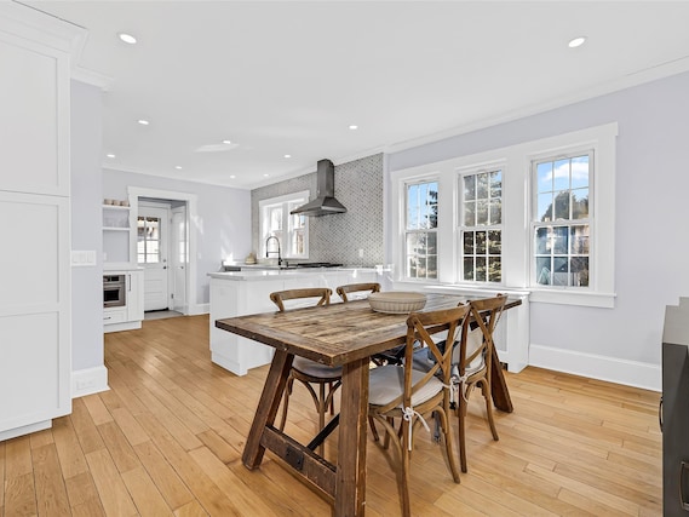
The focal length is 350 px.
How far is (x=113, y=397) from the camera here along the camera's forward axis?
2818 mm

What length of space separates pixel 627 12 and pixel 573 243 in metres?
1.84

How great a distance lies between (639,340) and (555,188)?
4.96ft

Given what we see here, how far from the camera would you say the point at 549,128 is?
11.2ft

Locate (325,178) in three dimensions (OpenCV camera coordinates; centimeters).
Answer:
(-30, -123, 547)

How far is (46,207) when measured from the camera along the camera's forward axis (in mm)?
2230

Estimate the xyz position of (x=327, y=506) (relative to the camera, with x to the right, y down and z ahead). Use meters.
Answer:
(-0.08, 1.13, 1.61)

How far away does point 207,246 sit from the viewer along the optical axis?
6885 millimetres

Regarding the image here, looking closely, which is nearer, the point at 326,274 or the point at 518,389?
the point at 518,389

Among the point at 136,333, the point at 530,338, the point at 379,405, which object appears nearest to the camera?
the point at 379,405

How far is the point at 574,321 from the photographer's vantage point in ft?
10.7

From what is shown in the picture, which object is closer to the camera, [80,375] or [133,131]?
[80,375]

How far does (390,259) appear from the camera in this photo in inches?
189

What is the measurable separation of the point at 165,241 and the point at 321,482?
6752mm

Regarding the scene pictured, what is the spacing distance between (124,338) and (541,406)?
16.2ft

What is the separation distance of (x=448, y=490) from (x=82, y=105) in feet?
12.2

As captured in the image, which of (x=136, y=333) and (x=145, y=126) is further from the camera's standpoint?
(x=136, y=333)

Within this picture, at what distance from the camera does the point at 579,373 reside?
323 centimetres

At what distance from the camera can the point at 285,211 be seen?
665 cm

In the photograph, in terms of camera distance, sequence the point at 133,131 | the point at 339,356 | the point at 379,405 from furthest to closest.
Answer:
the point at 133,131
the point at 379,405
the point at 339,356

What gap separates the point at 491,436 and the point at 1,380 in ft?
9.70

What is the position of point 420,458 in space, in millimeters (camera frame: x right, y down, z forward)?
(428, 1121, 1987)

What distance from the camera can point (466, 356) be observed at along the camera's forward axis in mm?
2000
